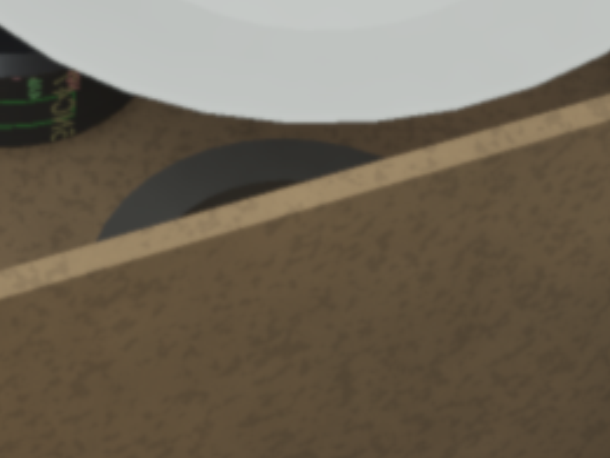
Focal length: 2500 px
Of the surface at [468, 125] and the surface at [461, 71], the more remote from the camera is the surface at [468, 125].
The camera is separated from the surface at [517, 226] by 466 mm.
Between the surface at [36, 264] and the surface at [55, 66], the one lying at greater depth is the surface at [55, 66].
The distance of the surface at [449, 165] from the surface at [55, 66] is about 214 mm.
